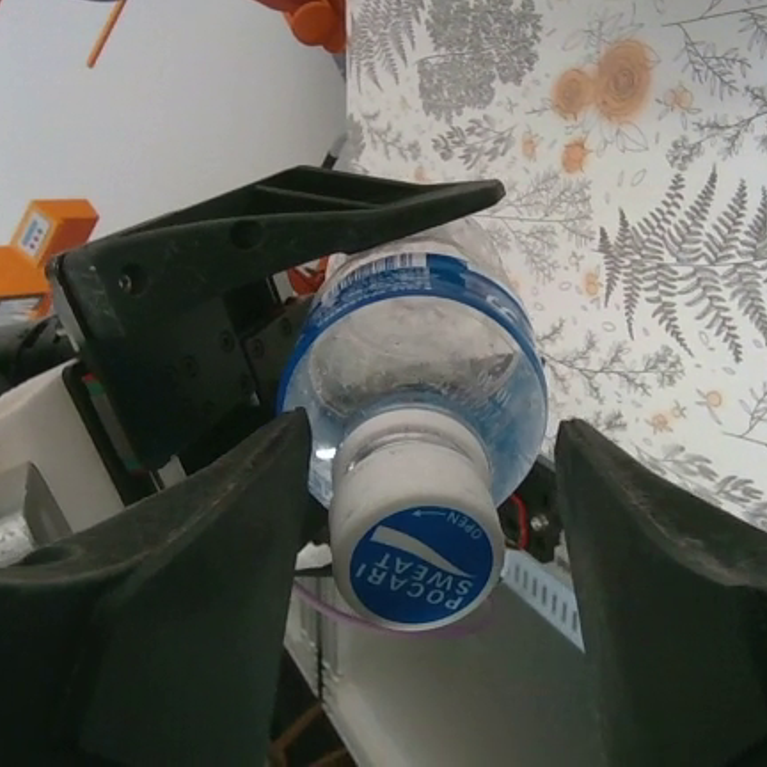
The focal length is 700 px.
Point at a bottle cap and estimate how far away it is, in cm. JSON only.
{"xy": [414, 522], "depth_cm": 11.4}
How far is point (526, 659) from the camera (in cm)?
56.0
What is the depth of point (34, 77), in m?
0.602
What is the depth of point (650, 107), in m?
0.387
